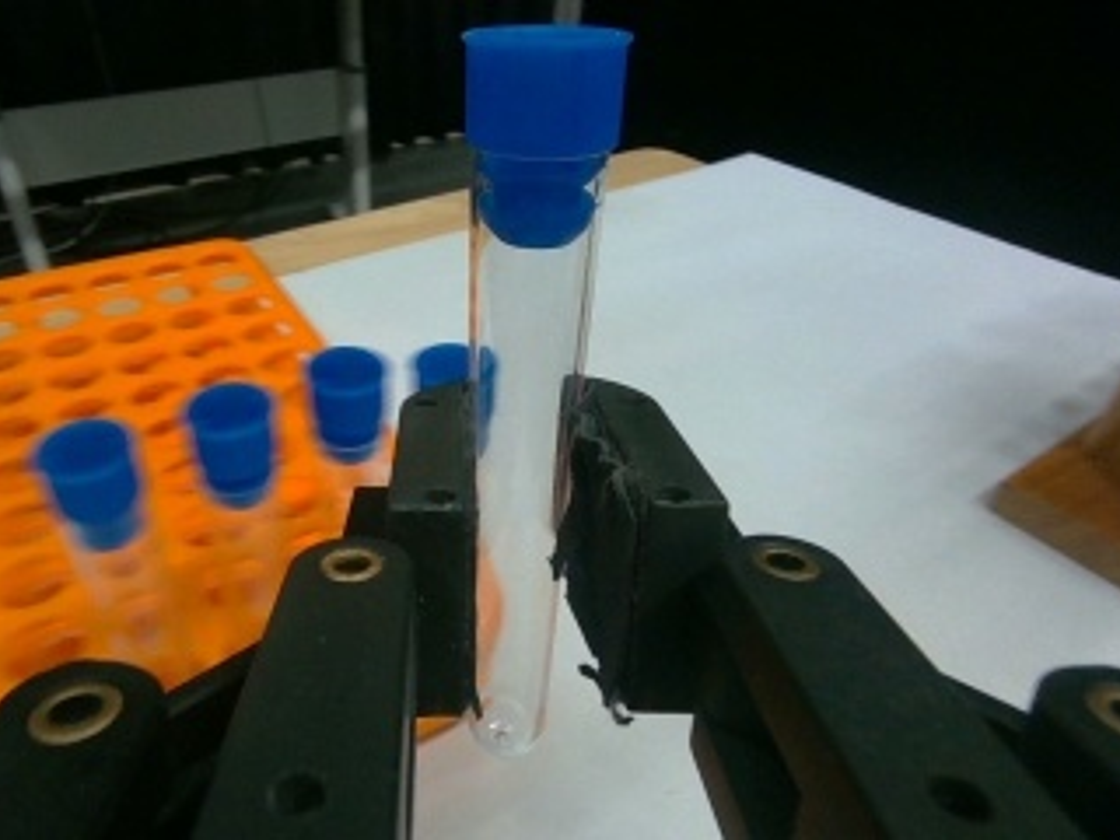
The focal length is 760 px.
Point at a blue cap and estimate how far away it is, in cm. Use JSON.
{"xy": [82, 456], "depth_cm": 12.3}
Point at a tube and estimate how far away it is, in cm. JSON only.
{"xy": [547, 71], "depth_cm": 6.1}
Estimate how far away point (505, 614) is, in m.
0.094
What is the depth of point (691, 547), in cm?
7.5
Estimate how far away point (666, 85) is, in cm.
129.6
